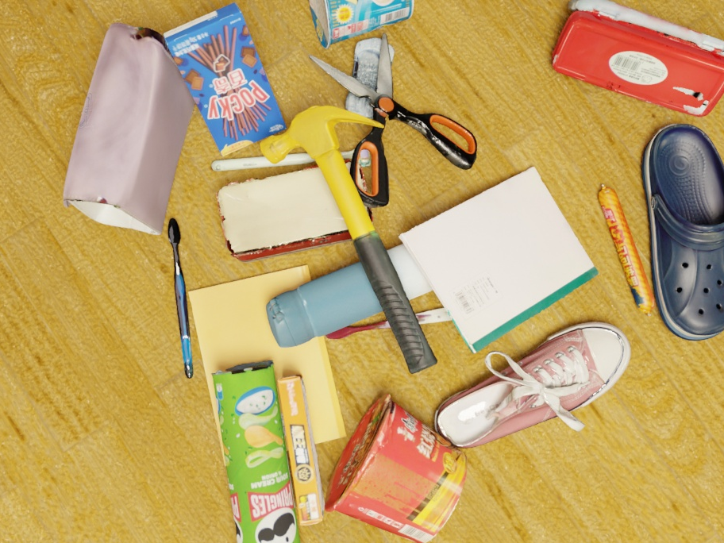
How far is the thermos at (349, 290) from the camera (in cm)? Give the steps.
Edges: (271, 330), (419, 269)
Physical size across the line of sight: about 18.1 cm
Size in pixels = sqrt((419 - 271)^2 + (330 - 269)^2) = 160 px
Focal length: about 730 px
Distance from the camera = focal length * physical size / size in pixels = 730 * 18.1 / 160 = 82.6 cm
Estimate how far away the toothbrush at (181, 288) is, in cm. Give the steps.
Edges: (172, 218), (191, 378)
Physical size across the line of sight: about 18.9 cm
Size in pixels = sqrt((191 - 172)^2 + (378 - 218)^2) = 161 px
Distance from the camera = focal length * physical size / size in pixels = 730 * 18.9 / 161 = 85.7 cm
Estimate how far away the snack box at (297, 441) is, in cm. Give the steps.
Edges: (289, 376), (313, 524)
Physical size across the line of sight: about 16.3 cm
Size in pixels = sqrt((313 - 289)^2 + (524 - 376)^2) = 150 px
Distance from the camera = focal length * physical size / size in pixels = 730 * 16.3 / 150 = 79.3 cm
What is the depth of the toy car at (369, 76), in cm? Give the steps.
Edges: (383, 35), (368, 117)
Physical size across the line of sight: about 9.9 cm
Size in pixels = sqrt((383 - 368)^2 + (117 - 35)^2) = 83 px
Distance from the camera = focal length * physical size / size in pixels = 730 * 9.9 / 83 = 87.1 cm
